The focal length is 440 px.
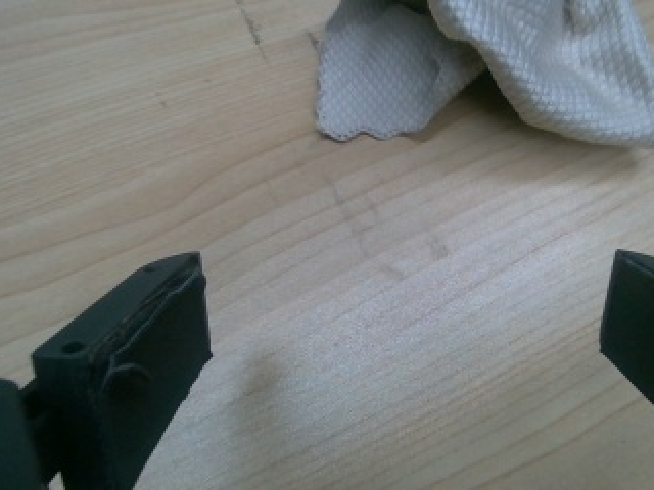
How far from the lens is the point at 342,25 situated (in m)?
0.175

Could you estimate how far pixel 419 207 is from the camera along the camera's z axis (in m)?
0.140

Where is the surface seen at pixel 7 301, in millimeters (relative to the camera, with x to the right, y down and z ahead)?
(-93, 16, 134)

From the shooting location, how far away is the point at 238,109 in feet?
0.532

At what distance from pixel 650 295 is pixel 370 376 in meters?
0.068

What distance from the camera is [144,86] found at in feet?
0.555

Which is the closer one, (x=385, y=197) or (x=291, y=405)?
(x=291, y=405)

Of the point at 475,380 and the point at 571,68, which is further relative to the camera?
the point at 571,68

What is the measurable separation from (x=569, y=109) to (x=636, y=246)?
0.047 metres

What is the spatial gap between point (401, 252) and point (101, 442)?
0.093 metres

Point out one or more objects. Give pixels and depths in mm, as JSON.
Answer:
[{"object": "cloth", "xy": [538, 70], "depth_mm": 140}]

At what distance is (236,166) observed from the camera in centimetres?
15.1

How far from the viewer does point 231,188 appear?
147 millimetres

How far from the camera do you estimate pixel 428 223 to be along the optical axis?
0.138 meters

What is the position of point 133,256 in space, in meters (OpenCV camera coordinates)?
(-0.059, 0.003, 0.138)

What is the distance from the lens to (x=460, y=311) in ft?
0.409

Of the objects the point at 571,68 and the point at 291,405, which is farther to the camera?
the point at 571,68

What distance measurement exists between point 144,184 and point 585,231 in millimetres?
143
